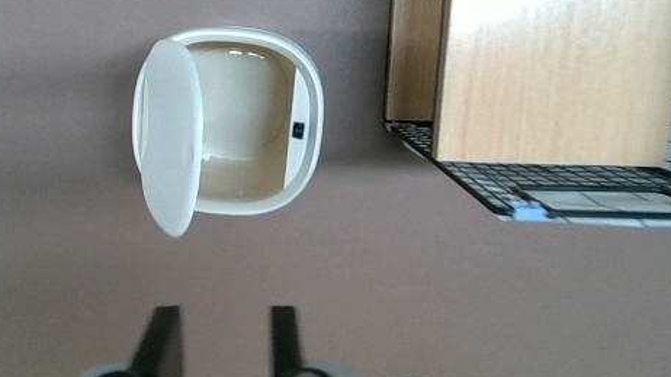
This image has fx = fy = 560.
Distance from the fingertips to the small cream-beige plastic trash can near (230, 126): 36 cm.
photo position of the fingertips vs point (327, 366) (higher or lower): Higher.
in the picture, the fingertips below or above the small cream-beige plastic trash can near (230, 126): Below.
